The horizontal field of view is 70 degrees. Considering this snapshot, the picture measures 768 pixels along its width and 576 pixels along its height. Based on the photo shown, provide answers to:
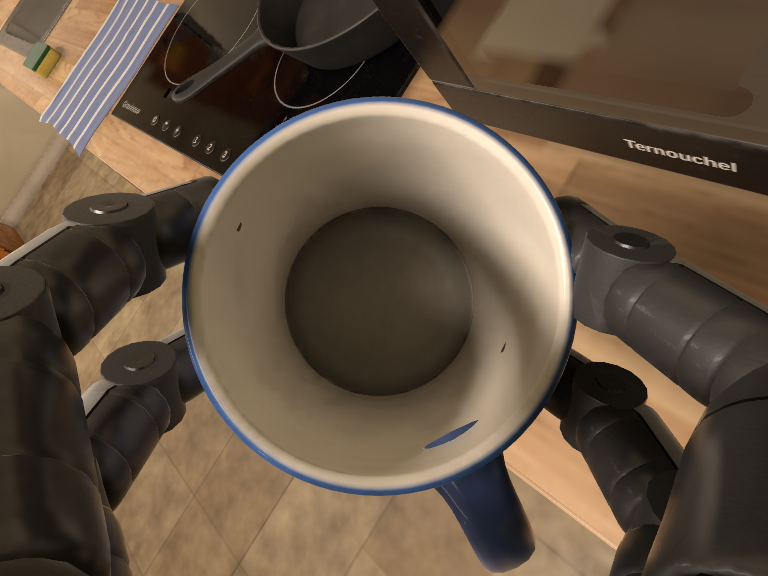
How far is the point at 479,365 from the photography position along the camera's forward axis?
158mm

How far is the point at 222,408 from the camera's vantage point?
106 millimetres

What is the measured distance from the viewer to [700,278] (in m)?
0.089

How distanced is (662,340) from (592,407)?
0.037 m

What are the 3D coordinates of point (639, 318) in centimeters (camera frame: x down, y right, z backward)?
(0.5, 4.3, -9.1)

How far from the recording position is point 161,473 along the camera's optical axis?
188.8 cm

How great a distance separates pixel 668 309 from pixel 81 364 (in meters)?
2.784

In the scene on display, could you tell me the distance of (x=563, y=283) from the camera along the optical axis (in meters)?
0.109

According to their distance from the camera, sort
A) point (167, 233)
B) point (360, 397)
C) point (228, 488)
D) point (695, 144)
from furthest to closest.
1. point (228, 488)
2. point (695, 144)
3. point (360, 397)
4. point (167, 233)

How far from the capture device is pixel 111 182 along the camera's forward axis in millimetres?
3006

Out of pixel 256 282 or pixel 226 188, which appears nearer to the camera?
pixel 226 188

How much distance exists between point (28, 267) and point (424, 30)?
31.5 centimetres

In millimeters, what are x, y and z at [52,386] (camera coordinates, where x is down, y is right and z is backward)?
(11, -38, -63)

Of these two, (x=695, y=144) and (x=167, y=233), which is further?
(x=695, y=144)

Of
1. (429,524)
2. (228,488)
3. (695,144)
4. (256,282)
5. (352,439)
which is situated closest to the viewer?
(352,439)

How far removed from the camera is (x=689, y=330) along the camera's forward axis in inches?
3.30

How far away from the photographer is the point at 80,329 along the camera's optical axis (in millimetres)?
84

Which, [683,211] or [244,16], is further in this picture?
[244,16]

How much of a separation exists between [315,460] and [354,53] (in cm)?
50.5

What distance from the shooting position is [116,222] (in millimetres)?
98

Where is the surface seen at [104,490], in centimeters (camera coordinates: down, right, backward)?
(3.7, -5.1, -9.9)

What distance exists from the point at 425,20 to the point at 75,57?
1.090 metres

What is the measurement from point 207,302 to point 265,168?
0.030 meters
